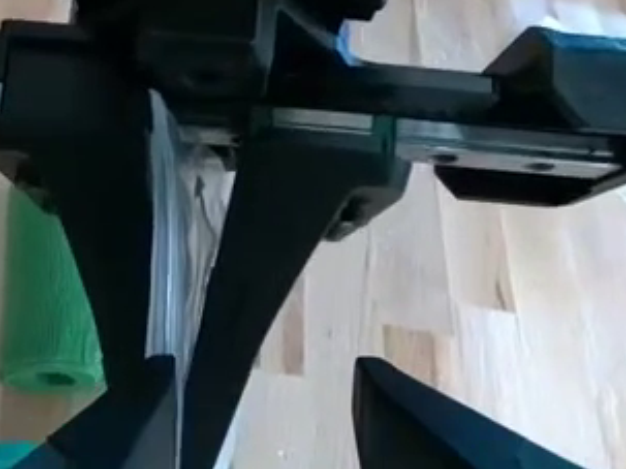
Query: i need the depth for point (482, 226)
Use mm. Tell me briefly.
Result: Point (482, 226) is at a depth of 410 millimeters.
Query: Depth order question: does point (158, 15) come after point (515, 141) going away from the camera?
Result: No
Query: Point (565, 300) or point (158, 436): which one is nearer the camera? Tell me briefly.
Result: Of point (565, 300) and point (158, 436), nearest the camera position is point (158, 436).
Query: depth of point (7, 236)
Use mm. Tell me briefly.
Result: In this image, the depth of point (7, 236) is roughly 256 millimeters.
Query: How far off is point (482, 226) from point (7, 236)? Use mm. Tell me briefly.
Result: distance from point (7, 236) to point (482, 226) is roughly 269 millimeters
